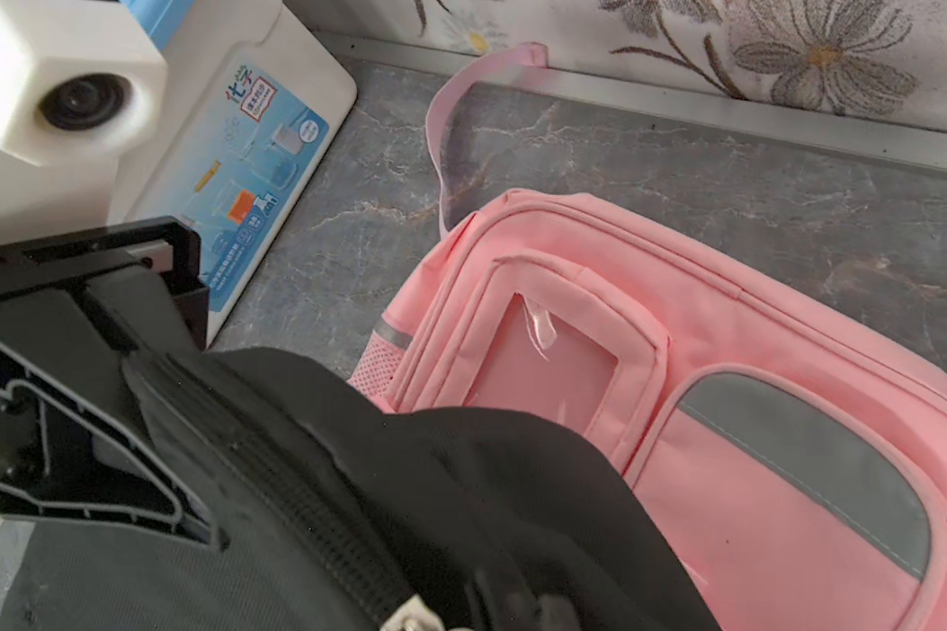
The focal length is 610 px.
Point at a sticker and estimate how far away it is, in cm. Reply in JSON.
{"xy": [250, 145], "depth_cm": 49.3}
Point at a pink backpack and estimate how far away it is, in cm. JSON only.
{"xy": [922, 594], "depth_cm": 21.0}
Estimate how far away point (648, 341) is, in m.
0.28
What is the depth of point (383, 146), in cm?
52.4
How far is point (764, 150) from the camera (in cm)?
35.9
